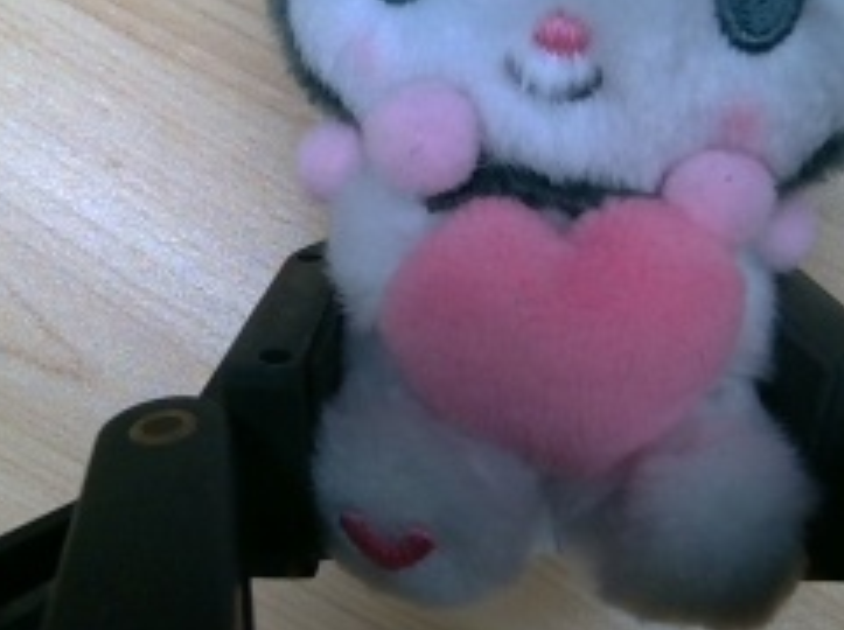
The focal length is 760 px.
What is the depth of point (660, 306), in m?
0.068
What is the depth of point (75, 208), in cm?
11.5
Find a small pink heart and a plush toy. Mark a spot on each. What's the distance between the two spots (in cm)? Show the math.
Small pink heart: pixel (558, 330), depth ≈ 6.9 cm
Plush toy: pixel (611, 33), depth ≈ 6.7 cm
Difference across the image ≈ 2.7 cm
Depth difference = 6.9 - 6.7 = 0.2 cm
Total distance = √(difference across the image² + depth difference²) = √(2.7² + 0.2²) = 2.7 cm
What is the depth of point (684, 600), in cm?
7.2
